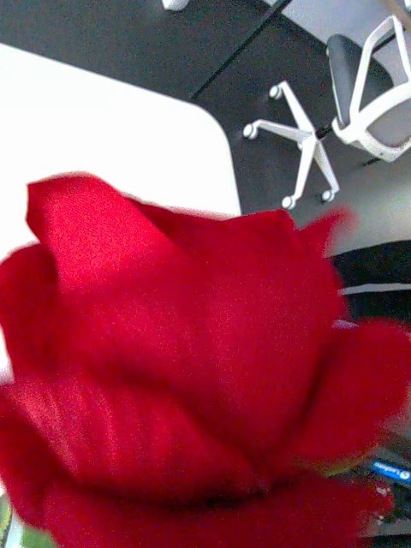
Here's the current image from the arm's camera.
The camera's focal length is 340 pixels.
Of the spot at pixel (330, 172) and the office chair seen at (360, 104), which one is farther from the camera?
The spot at pixel (330, 172) is more distant.

